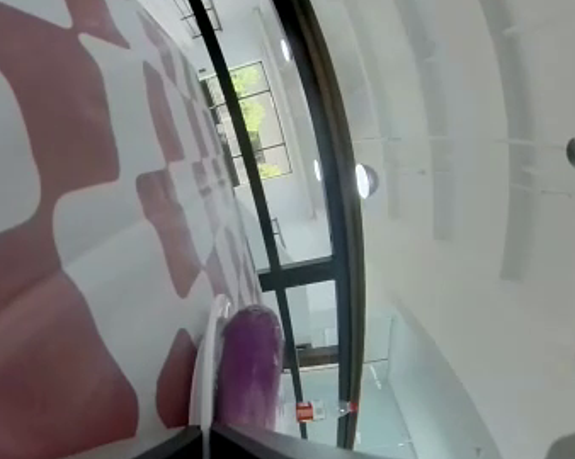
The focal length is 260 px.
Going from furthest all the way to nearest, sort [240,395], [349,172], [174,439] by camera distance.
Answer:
[349,172] > [240,395] > [174,439]

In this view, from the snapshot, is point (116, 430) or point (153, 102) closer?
point (116, 430)

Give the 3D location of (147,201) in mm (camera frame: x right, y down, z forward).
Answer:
(-73, -19, 127)

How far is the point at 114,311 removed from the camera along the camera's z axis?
73 mm

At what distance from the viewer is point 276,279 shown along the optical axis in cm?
75.6

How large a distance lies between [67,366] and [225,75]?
0.697 m

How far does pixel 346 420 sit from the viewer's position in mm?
962

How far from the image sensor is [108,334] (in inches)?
2.56

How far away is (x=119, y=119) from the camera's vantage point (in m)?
0.117

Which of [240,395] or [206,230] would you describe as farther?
[206,230]

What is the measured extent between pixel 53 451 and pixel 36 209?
74 mm

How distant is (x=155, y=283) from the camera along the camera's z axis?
0.111 meters

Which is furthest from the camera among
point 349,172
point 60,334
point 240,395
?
point 349,172

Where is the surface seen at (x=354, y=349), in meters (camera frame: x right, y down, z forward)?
(0.250, 0.393, 0.854)

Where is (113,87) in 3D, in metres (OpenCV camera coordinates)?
(-0.085, -0.085, 0.118)

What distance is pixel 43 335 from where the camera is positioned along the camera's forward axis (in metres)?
0.039

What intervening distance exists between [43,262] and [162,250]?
0.286 feet

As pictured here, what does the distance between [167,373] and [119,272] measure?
61mm

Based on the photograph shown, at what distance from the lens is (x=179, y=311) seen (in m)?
0.132

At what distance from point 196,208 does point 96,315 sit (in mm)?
174

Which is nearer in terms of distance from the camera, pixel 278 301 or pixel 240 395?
pixel 240 395

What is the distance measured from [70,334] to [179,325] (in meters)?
0.083

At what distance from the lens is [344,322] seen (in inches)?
32.56
